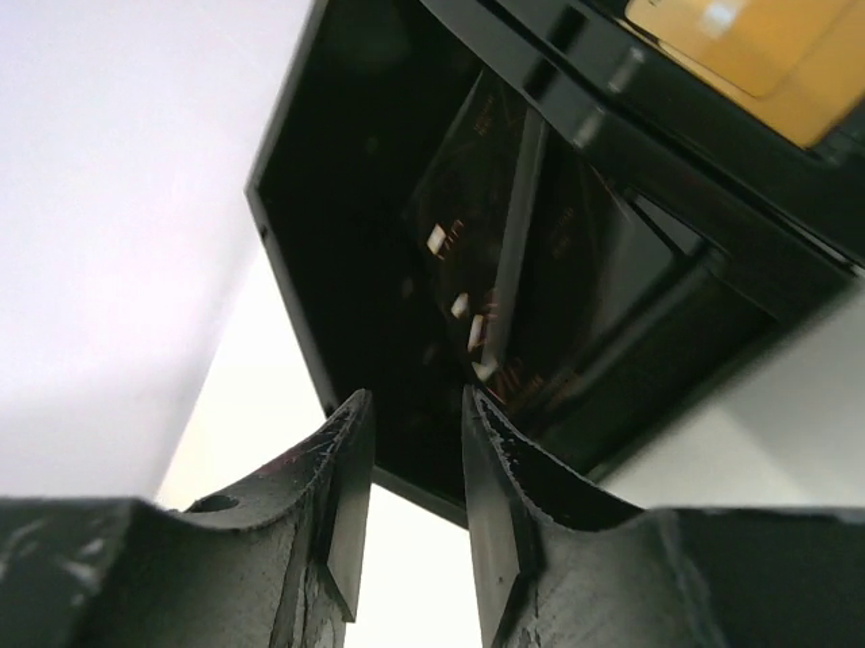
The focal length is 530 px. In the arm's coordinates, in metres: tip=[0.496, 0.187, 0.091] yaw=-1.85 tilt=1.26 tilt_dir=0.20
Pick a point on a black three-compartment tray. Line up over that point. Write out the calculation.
Black three-compartment tray: pixel (710, 235)
Where the gripper would land: (532, 400)
Error right in the image: about 0.074 m
Error up in the image: about 0.034 m
Image right, in the arm's axes = (cos(yaw), sin(yaw)) = (cos(-1.85), sin(-1.85)) = (-0.276, -0.961)
Image up, in the arm's axes = (-sin(yaw), cos(yaw)) = (0.961, -0.276)
Move = error right * image right + error up * image up = 0.074 * (-0.276, -0.961) + 0.034 * (0.961, -0.276) = (0.012, -0.080) m
Target = tip + move = (0.496, 0.187) + (0.012, -0.080) = (0.508, 0.107) m
Distance to move = sqrt(0.012^2 + (-0.080)^2) = 0.081 m
Lined up before moving (within 0.02 m)? 0.081 >= 0.02, so no
